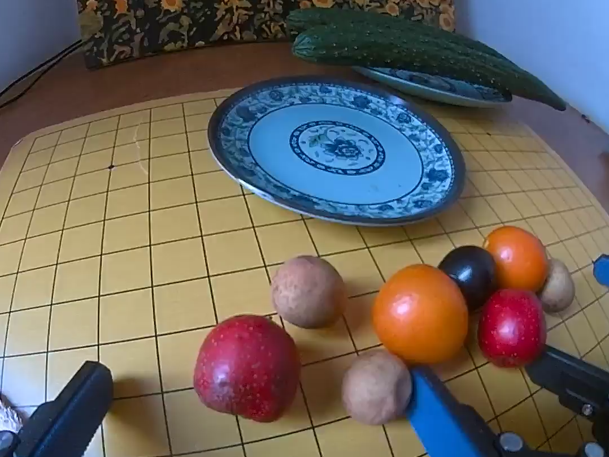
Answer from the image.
If the photo were cut vertically halfway between the small red apple at (512,327) and the large red apple at (246,375), would the large red apple at (246,375) be on the left or right piece?
left
If you flipped this picture across its horizontal axis, on which side of the large red apple at (246,375) would the dark plum be: right or left?
right
Suppose the image were accidentally flipped left-to-right. On which side of centre would the dark plum then be, left or right?
left
